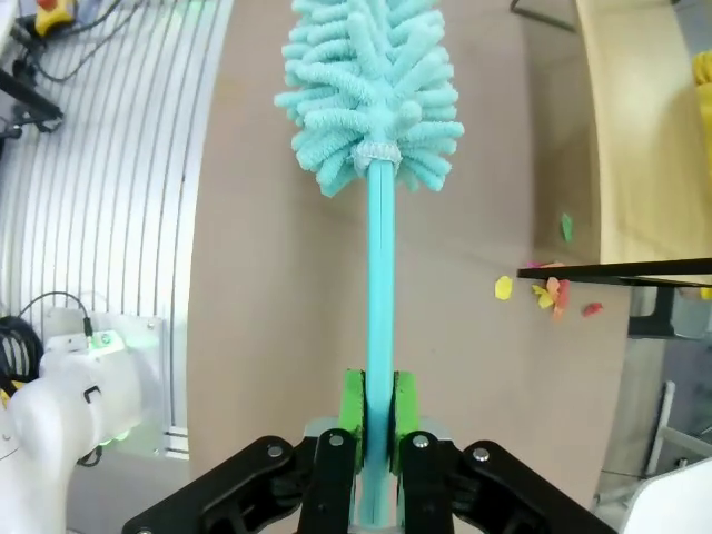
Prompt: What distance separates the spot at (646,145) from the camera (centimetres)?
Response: 27.1 centimeters

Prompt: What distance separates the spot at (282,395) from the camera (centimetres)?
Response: 45.1 centimeters

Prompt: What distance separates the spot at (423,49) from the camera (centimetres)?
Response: 13.7 centimeters

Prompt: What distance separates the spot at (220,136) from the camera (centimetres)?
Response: 46.1 centimeters

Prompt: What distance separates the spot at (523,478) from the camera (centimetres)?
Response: 9.1 centimeters

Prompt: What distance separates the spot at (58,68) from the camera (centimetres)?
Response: 58.9 centimeters

